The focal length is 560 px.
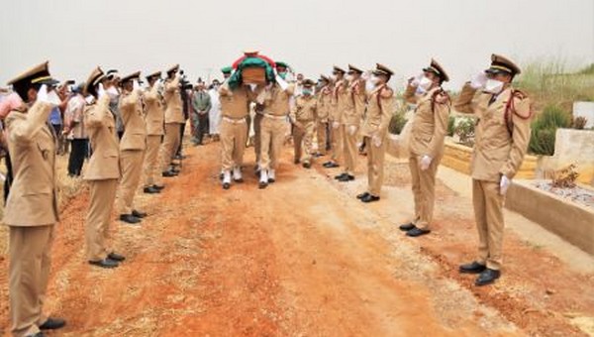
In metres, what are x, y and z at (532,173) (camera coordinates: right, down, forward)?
(3.88, 0.09, 9.16)

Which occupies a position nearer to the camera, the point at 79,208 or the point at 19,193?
the point at 19,193

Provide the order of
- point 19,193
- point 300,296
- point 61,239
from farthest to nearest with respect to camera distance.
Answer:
point 61,239
point 300,296
point 19,193

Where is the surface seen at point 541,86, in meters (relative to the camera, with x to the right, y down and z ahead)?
(6.51, -2.18, 14.83)

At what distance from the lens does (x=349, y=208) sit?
8.16 meters

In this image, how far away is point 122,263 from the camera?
19.3ft

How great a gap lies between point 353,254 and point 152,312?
2.41 m

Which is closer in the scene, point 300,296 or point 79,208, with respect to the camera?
point 300,296

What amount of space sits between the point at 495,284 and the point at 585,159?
4582 millimetres

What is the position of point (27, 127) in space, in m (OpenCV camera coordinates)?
(-1.88, -0.29, 3.87)

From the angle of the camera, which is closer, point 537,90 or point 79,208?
point 79,208

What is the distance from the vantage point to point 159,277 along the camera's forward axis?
5449mm

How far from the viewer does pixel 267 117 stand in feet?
32.4

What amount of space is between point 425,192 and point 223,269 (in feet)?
8.92

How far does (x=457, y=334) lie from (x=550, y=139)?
21.7ft

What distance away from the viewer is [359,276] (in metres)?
5.51

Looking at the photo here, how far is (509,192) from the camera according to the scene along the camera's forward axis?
761 cm

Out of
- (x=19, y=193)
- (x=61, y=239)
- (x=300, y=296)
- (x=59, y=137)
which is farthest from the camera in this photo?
(x=59, y=137)

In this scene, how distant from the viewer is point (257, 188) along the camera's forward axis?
376 inches

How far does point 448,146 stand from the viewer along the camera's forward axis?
11203 millimetres

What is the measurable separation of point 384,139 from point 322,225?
1999 millimetres

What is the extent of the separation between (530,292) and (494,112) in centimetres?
170

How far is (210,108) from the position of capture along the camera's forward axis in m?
15.5
